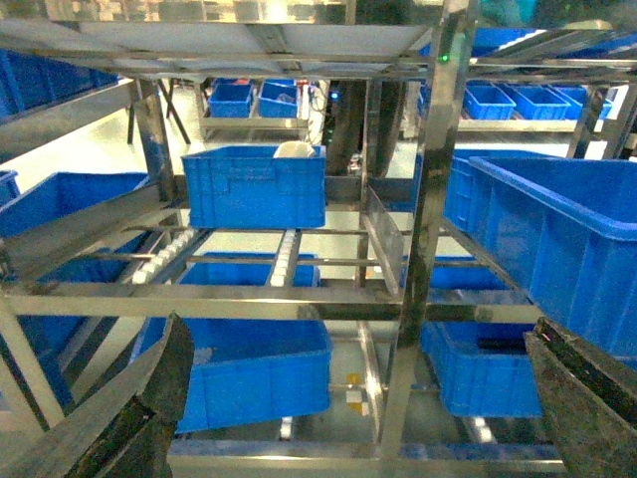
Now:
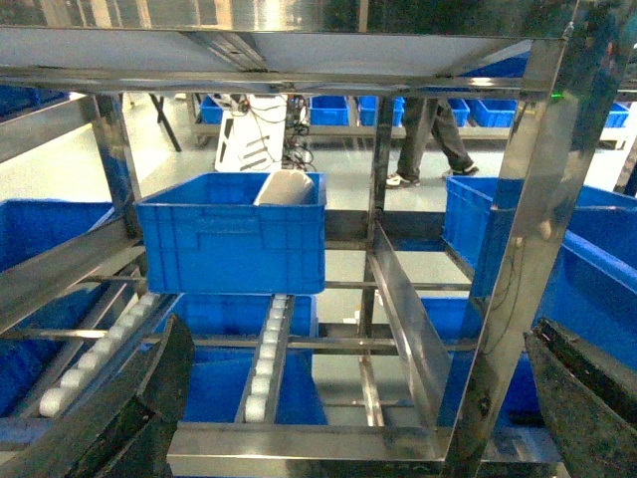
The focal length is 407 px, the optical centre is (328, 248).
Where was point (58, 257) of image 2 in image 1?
[114, 207]
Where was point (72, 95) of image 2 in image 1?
[121, 80]
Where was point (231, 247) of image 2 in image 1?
[253, 191]
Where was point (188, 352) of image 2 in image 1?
on the gripper
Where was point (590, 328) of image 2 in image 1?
[507, 229]
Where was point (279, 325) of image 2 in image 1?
[290, 246]
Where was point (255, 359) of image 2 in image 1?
[274, 264]
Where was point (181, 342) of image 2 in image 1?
on the gripper
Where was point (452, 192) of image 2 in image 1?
hidden
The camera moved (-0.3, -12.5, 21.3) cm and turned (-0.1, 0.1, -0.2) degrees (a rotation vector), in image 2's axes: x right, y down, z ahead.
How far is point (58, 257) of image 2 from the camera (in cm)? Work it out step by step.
In image 1: (114, 207)
Lens distortion: small
Without the rotation = (114, 207) rotated by (0.1, -0.1, 0.2) degrees = (113, 205)
Disparity in x = 113 − 58 = 55 px
Pixels from centre = 113 − 328 = -215 px
Depth = (focal length × move right − pixels from centre × move ahead) / disparity = (407 × (-0.3) − (-215) × 21.3) / 55 = (-122.1 − (-4579.5)) / 55 = 4457.4 / 55 = 81.0 cm
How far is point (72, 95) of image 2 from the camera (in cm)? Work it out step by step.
In image 1: (121, 80)
Lens distortion: small
Without the rotation = (121, 80) rotated by (0.1, -0.1, 0.2) degrees = (121, 78)
Disparity in x = 121 − 72 = 49 px
Pixels from centre = 121 − 328 = -207 px
Depth = (focal length × move right − pixels from centre × move ahead) / disparity = (407 × (-0.3) − (-207) × 21.3) / 49 = (-122.1 − (-4409.1)) / 49 = 4287 / 49 = 87.5 cm
